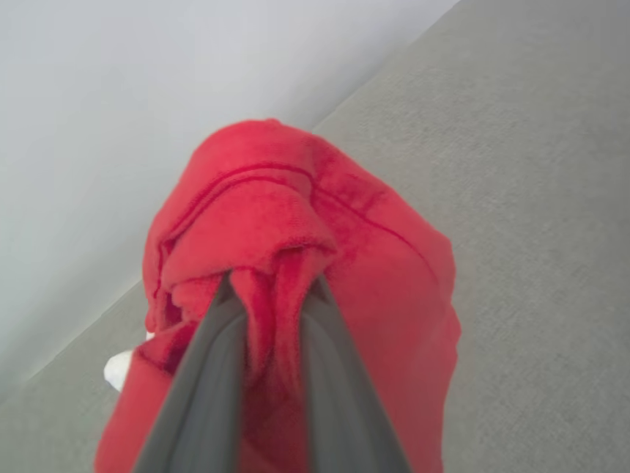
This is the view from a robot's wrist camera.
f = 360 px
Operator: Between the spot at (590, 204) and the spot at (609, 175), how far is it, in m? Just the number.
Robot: 0.04
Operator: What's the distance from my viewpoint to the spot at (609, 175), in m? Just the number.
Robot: 0.33
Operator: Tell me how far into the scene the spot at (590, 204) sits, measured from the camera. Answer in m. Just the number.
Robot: 0.32
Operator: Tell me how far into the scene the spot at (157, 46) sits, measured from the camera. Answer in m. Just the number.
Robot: 0.36
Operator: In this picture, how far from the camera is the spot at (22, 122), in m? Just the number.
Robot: 0.32
